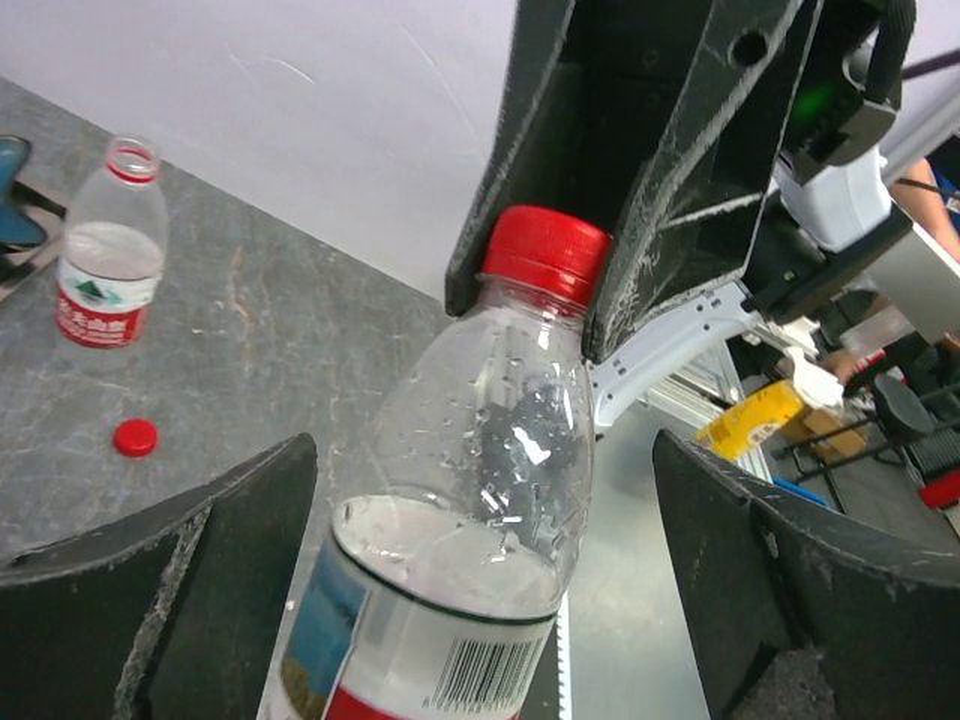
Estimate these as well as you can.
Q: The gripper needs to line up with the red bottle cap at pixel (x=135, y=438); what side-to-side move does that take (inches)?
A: Roughly 11.4 inches to the left for the red bottle cap at pixel (x=135, y=438).
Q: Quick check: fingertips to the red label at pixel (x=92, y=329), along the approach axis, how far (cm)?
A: Approx. 23.3 centimetres.
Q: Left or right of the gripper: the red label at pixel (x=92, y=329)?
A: For the red label at pixel (x=92, y=329), it's left.
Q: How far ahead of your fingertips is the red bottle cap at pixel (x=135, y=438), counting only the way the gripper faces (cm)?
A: Still 17.8 centimetres.
